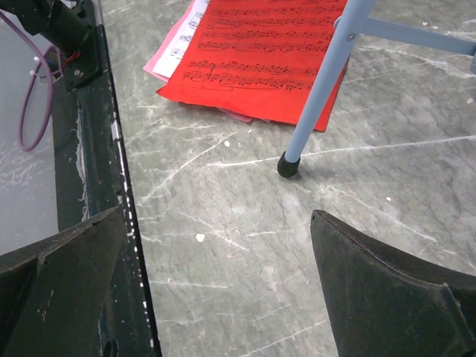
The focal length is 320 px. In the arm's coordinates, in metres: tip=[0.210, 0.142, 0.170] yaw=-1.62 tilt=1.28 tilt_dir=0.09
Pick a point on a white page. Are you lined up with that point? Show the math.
White page: at (171, 57)
Spot straight below the gripper: (297, 259)
Offset right in the image ≈ -0.150 m
Offset up in the image ≈ 0.279 m
Image right, in the arm's axes = (cos(yaw), sin(yaw)) = (cos(-1.62), sin(-1.62)) = (-0.049, -0.999)
Image up, in the arm's axes = (-sin(yaw), cos(yaw)) = (0.999, -0.049)
Move = offset right * image right + offset up * image up = -0.150 * (-0.049, -0.999) + 0.279 * (0.999, -0.049) = (0.286, 0.136) m
Goal = tip + move = (0.210, 0.142) + (0.286, 0.136) = (0.496, 0.278) m
Length of the move = sqrt(0.286^2 + 0.136^2) = 0.317 m
Lined up (within 0.02 m)? 0.317 >= 0.02, so no
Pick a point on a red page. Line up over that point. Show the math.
Red page: at (245, 72)
Spot straight below the gripper: (297, 259)
Offset right in the image ≈ -0.041 m
Offset up in the image ≈ 0.213 m
Image right, in the arm's axes = (cos(yaw), sin(yaw)) = (cos(-1.62), sin(-1.62)) = (-0.049, -0.999)
Image up, in the arm's axes = (-sin(yaw), cos(yaw)) = (0.999, -0.049)
Move = offset right * image right + offset up * image up = -0.041 * (-0.049, -0.999) + 0.213 * (0.999, -0.049) = (0.215, 0.031) m
Goal = tip + move = (0.210, 0.142) + (0.215, 0.031) = (0.425, 0.173) m
Length of the move = sqrt(0.215^2 + 0.031^2) = 0.217 m
Lined up before moving (within 0.02 m)? 0.217 >= 0.02, so no
